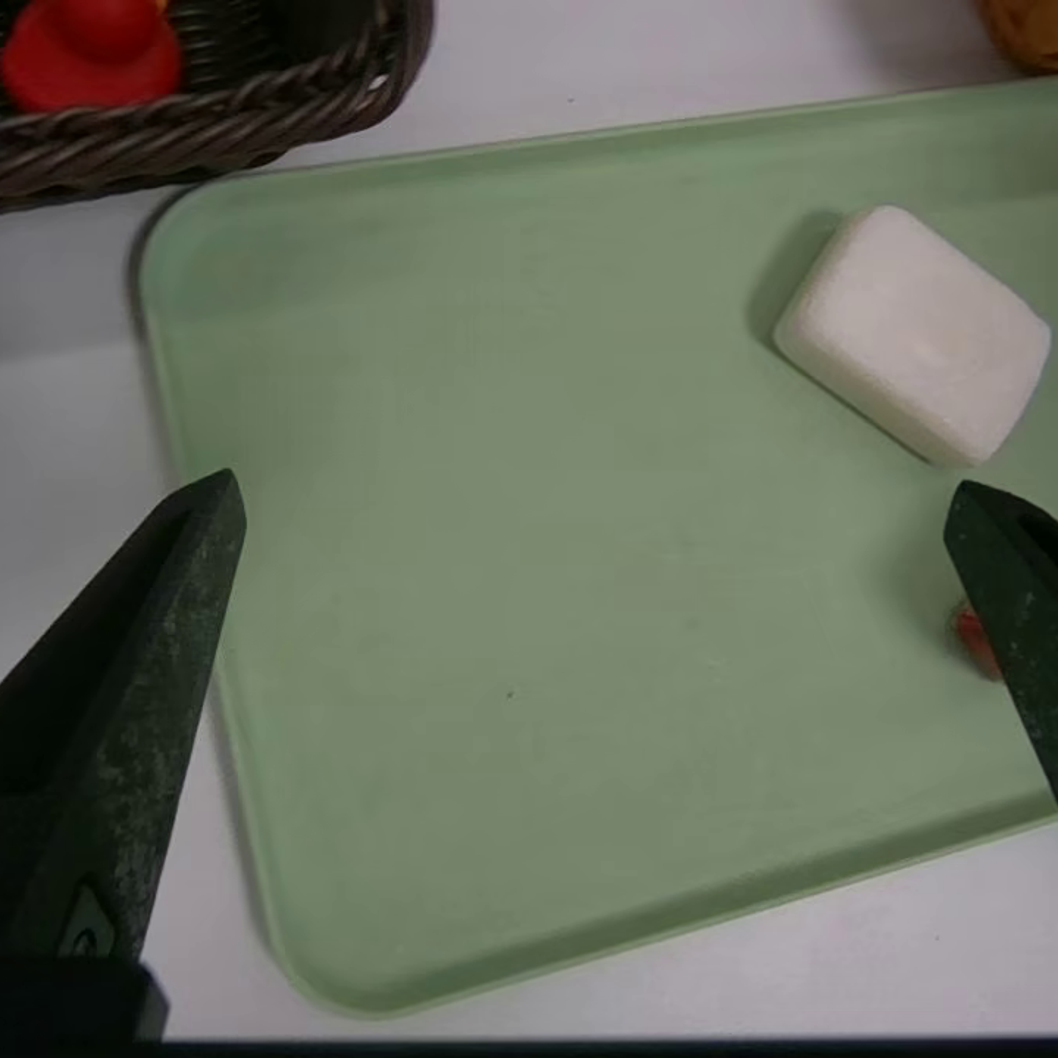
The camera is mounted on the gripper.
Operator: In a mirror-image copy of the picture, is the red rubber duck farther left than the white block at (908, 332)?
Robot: no
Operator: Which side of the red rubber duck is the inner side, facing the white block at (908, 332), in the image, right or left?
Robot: right
